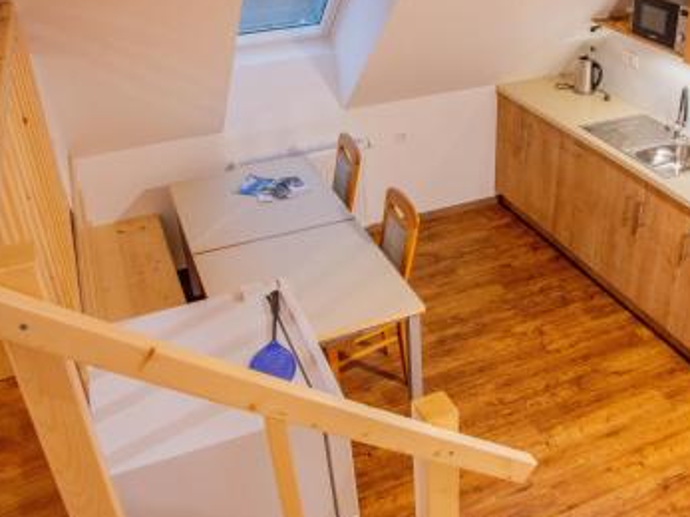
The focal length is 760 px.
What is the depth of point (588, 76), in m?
4.805
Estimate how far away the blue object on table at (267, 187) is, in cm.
399.7
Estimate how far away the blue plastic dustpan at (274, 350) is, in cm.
211.9
